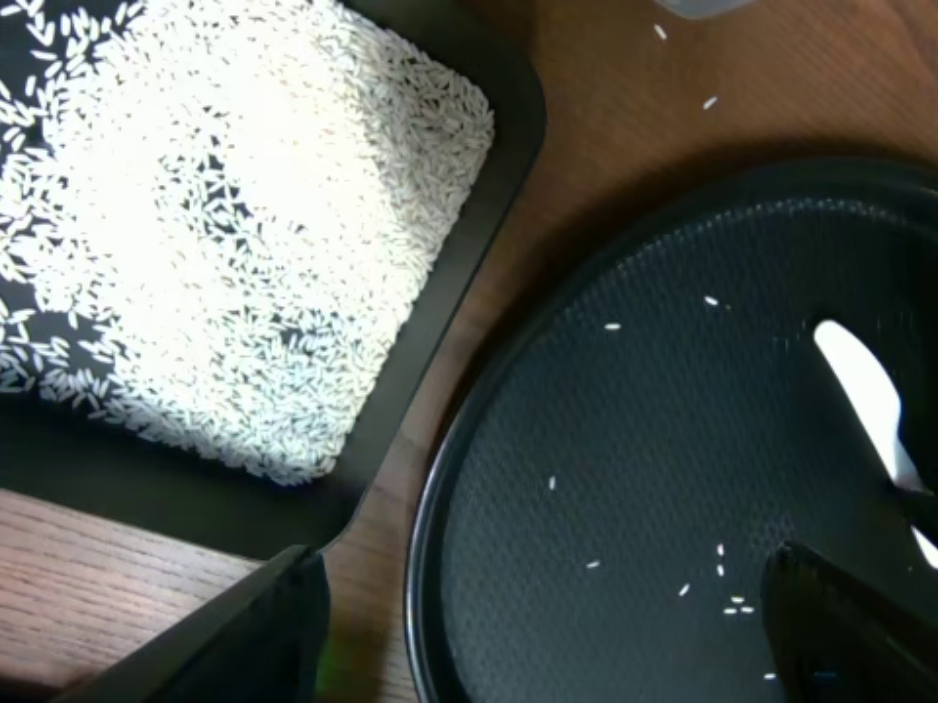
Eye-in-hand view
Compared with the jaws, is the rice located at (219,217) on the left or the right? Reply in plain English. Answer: Looks like left.
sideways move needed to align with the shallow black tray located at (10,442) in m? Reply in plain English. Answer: 0.172 metres to the left to line up with the shallow black tray located at (10,442).
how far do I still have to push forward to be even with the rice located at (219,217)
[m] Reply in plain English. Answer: Roughly 0.139 metres ahead of the tips.
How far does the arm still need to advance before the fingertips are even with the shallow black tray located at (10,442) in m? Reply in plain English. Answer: Approx. 0.097 metres.
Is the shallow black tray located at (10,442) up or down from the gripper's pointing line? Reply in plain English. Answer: In the gripper's frame, the vertical direction toward the shallow black tray located at (10,442) is down.
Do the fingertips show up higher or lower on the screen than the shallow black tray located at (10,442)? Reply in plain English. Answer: In the photo, the fingertips appear lower than the shallow black tray located at (10,442).
